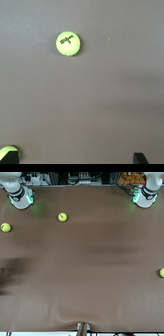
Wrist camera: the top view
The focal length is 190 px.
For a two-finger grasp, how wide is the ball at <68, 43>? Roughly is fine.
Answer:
about 0.07 m
